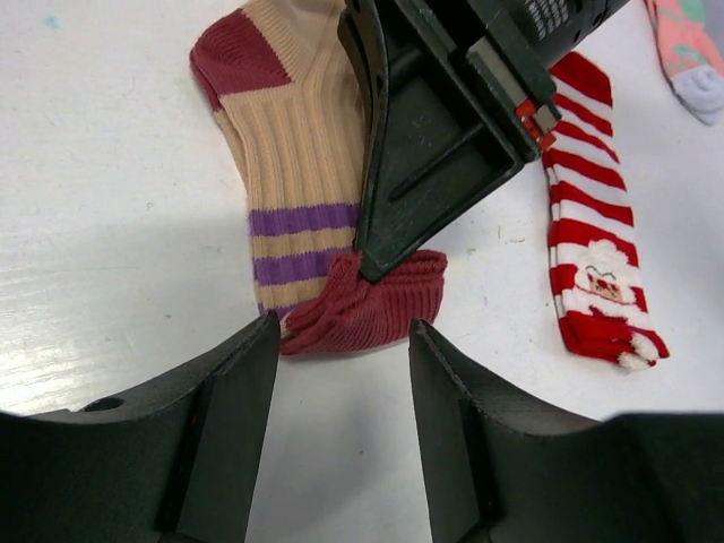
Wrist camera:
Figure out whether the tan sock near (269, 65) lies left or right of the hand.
left
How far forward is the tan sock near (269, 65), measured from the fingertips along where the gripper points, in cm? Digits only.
13.7
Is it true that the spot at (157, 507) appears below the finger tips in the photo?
yes
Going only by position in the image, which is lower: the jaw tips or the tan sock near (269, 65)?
the jaw tips
